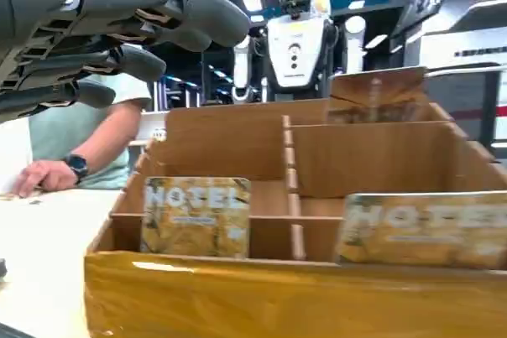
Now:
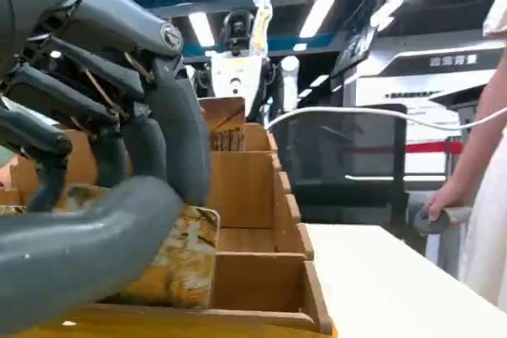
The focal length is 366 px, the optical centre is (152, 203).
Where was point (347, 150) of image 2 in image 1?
hidden
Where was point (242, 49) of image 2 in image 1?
[302, 12]
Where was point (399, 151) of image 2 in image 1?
[487, 115]
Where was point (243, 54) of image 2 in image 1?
[303, 17]
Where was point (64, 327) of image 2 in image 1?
[328, 284]
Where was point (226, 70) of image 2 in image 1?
[284, 35]
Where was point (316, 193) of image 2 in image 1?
hidden
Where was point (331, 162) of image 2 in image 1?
hidden
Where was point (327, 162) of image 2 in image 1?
hidden
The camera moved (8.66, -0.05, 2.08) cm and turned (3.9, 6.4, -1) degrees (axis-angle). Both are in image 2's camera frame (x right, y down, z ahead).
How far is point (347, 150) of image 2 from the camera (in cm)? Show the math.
In image 1: hidden, so can't triangulate
Depth ≈ 148.7 cm
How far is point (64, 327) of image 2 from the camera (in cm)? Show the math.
In image 1: (328, 284)
Lens distortion: small
Without the rotation = (328, 284) rotated by (-3.9, -6.4, 1) degrees = (281, 309)
Disparity in x = 281 - 64 = 217 px
Pixels from centre = 281 - 152 = 129 px
Depth = (focal length × move right - pixels from centre × move ahead) / disparity = (366 × 8.66 - 129 × 2.08) / 217 = (3169.56 - 268.32) / 217 = 2901.24 / 217 = 13.4 cm
